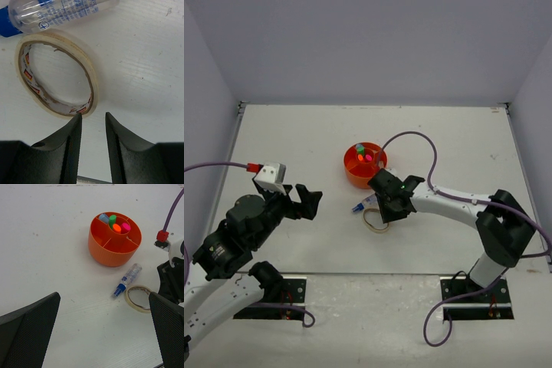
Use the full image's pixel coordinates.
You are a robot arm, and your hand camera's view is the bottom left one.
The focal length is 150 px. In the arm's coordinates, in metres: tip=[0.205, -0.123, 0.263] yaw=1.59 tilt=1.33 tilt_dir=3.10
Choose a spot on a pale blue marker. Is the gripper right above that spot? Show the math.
Pale blue marker: at (103, 218)
Where the gripper would land: (83, 333)
Error right in the picture ≈ 0.025 m
Error up in the picture ≈ 0.293 m
Picture right, in the arm's axes = (cos(yaw), sin(yaw)) = (cos(1.59), sin(1.59)) = (-0.019, 1.000)
Picture up, in the arm's axes = (-sin(yaw), cos(yaw)) = (-1.000, -0.019)
Move = error right × picture right + error up × picture up = 0.025 × (-0.019, 1.000) + 0.293 × (-1.000, -0.019) = (-0.293, 0.019) m
Goal = tip + move = (0.205, -0.123) + (-0.293, 0.019) = (-0.088, -0.104) m
Length of the move = √((-0.293)² + 0.019²) = 0.294 m
Lined up (within 0.02 m)? 0.294 ≥ 0.02, so no
